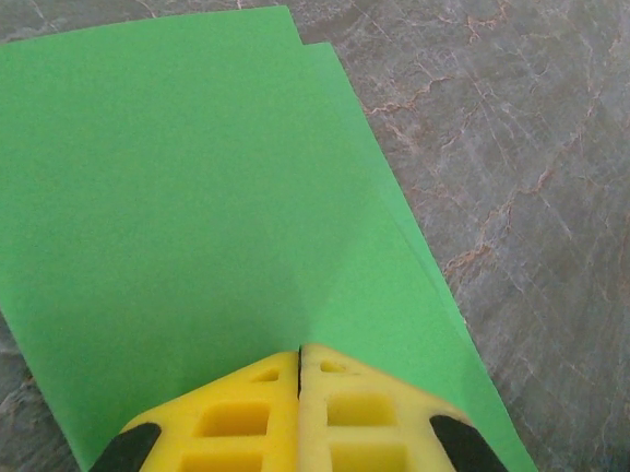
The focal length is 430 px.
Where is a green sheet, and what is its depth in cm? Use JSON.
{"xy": [181, 204], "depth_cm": 9.5}
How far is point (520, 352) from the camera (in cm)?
13.9
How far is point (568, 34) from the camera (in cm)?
22.5
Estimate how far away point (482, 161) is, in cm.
15.6
